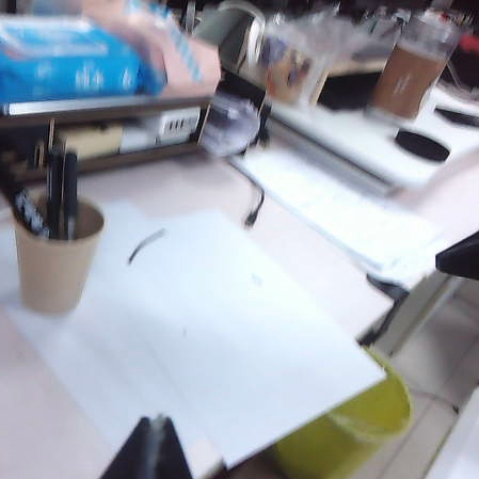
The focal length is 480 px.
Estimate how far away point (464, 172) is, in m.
1.04
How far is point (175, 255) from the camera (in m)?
0.55
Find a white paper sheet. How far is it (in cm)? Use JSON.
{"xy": [197, 334], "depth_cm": 46.6}
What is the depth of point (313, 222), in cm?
69.7
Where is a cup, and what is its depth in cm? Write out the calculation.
Location: (52, 265)
Endpoints: (18, 261), (93, 254)
Apparent span = sqrt((93 - 18)**2 + (261 - 254)**2) = 75 px
True span ~ 6.0 cm
Distance = focal length * true span / apparent span = 480 * 6.0 / 75 = 38.4 cm
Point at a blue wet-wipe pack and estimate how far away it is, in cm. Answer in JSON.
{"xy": [24, 58], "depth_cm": 47.7}
